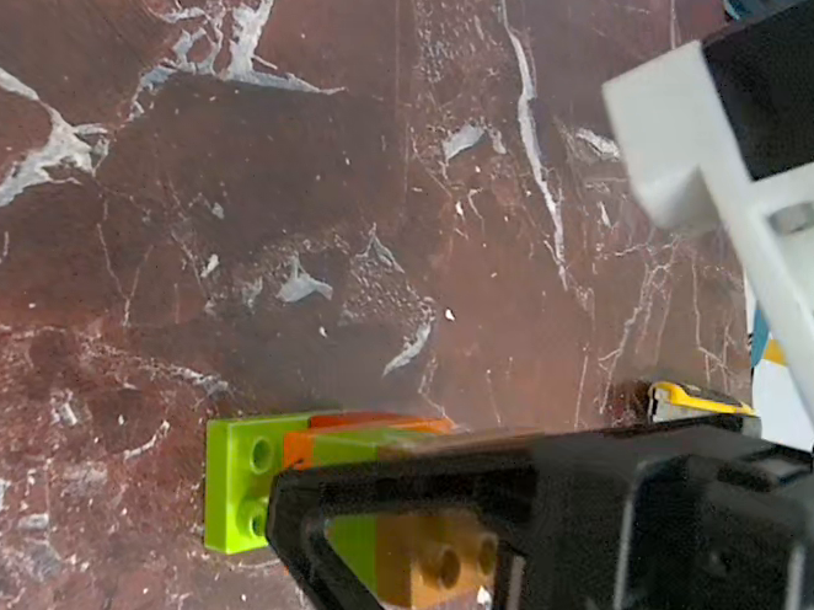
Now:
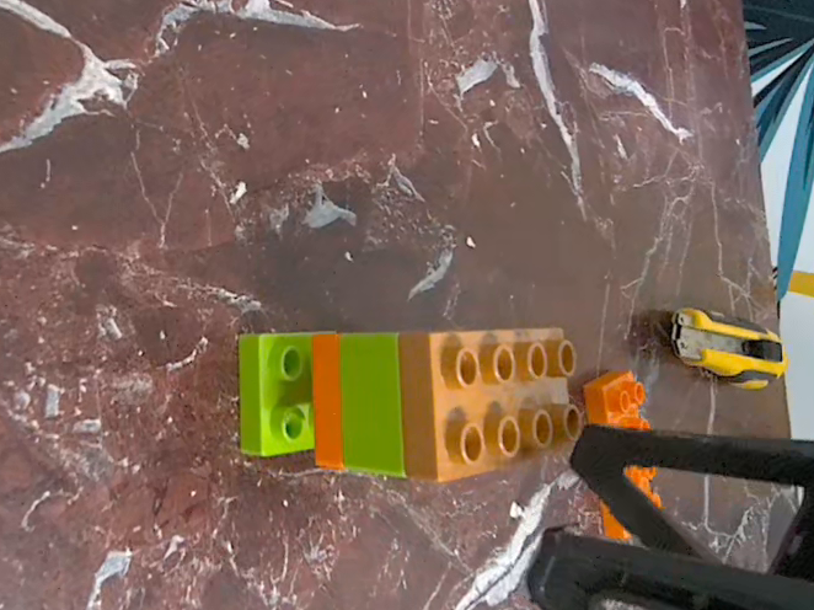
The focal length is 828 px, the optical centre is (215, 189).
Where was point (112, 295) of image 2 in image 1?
[68, 378]
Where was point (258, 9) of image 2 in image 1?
[241, 71]
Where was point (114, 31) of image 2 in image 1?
[86, 93]
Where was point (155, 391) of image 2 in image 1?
[110, 481]
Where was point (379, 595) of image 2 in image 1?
out of view
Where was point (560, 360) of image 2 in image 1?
moved
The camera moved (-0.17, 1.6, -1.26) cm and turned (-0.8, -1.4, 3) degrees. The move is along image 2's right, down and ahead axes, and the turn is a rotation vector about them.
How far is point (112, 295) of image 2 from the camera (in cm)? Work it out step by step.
Match in image 1: (68, 378)
Lens distortion: small, but non-square pixels can throw off triangulation
Estimated depth ≈ 21.5 cm
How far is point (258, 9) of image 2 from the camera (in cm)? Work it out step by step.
Match in image 1: (241, 71)
Lens distortion: small, but non-square pixels can throw off triangulation
Estimated depth ≈ 26.4 cm
